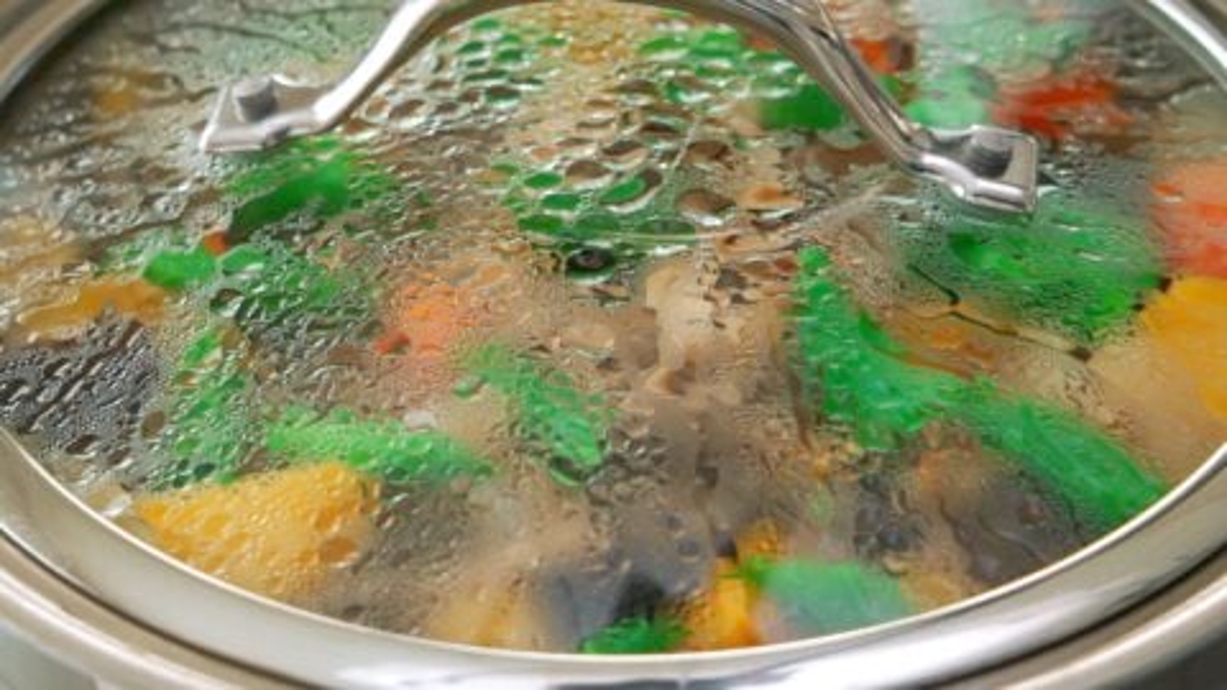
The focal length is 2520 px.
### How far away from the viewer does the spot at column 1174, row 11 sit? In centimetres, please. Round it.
Approx. 56 centimeters

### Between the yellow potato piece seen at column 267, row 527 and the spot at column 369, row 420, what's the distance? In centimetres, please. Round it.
Approx. 3 centimeters

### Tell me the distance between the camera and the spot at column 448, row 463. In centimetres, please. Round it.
Approx. 45 centimeters

